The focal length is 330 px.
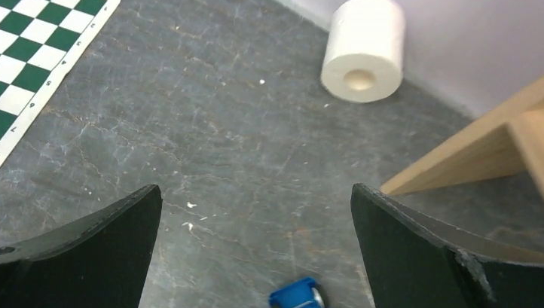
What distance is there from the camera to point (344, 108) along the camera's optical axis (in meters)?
0.472

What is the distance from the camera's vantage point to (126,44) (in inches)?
18.24

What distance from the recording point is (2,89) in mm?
406

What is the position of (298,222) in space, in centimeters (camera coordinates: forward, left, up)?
(39.5, -3.2, -8.3)

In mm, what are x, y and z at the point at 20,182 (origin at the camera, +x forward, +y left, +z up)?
(365, 294, -33)

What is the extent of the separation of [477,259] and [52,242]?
9.8 cm

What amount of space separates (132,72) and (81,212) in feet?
0.659

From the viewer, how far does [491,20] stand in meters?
0.415

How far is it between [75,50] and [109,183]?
20.9cm

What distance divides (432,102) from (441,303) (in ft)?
1.575

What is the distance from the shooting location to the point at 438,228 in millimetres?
94

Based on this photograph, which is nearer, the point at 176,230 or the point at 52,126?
the point at 176,230

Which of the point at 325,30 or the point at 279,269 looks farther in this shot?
the point at 325,30

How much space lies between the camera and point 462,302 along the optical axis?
71mm

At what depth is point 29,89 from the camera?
411 mm

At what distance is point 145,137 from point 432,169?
1.099 feet

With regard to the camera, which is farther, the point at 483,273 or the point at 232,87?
the point at 232,87

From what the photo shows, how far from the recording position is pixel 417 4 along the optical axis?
0.453 metres

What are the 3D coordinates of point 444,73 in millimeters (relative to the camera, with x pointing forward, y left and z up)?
(505, -262, 123)

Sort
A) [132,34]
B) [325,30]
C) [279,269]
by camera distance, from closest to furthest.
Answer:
1. [279,269]
2. [132,34]
3. [325,30]

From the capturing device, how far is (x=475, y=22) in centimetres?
42.8

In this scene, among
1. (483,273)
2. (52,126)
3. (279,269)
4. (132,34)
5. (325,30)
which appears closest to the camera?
(483,273)

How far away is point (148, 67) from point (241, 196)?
0.753ft
